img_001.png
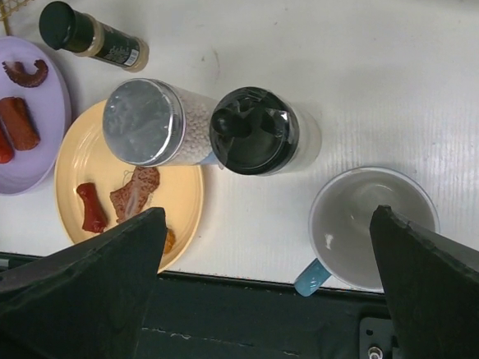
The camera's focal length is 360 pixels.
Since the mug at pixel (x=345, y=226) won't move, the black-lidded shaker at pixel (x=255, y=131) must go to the right in the image to meet it.
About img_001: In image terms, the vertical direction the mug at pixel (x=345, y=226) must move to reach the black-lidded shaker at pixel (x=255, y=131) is up.
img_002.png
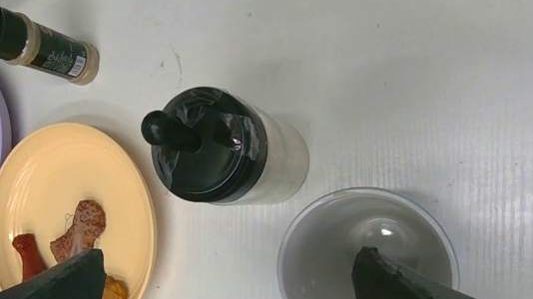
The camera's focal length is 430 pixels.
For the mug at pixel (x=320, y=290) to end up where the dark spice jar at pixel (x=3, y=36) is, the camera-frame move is 0.213 meters to the left, 0.167 meters up and 0.085 meters forward.
